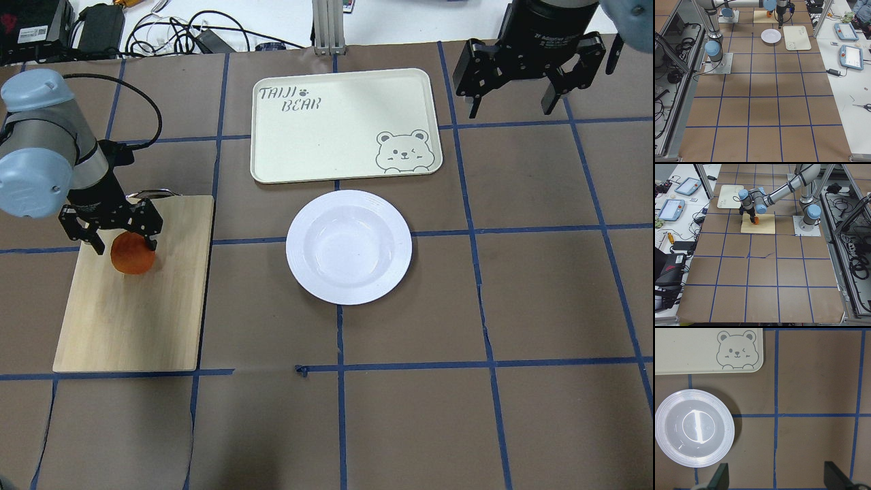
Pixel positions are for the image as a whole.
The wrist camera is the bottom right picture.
Where do I need to move, side to side and up and down, to be pointing at the pale tray at (688, 351)?
(A) 0.218 metres left, then 0.184 metres down (B) 0.218 metres right, then 0.184 metres up (C) 0.218 metres left, then 0.184 metres up (D) 0.218 metres right, then 0.184 metres down
C
How big is the gap between the gripper tips and the white round plate at (694, 428)?
(A) 0.366 metres (B) 0.655 metres
A
